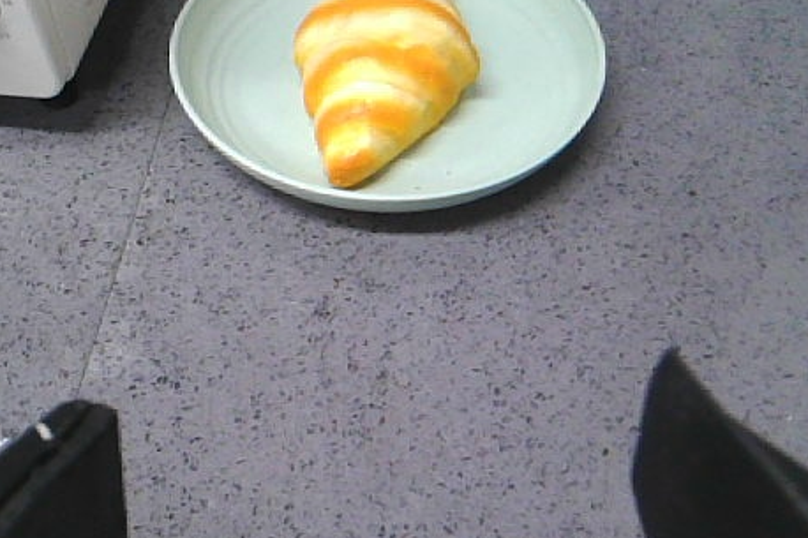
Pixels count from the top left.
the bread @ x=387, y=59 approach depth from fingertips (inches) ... 10
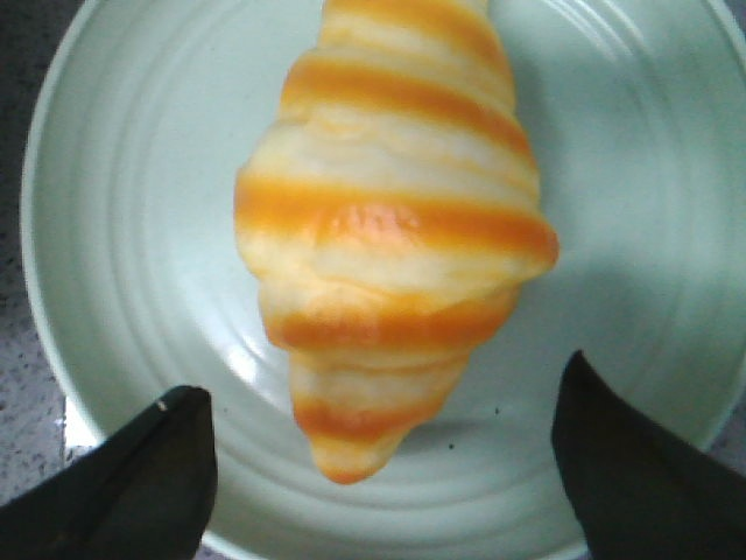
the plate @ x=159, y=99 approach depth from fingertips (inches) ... 3
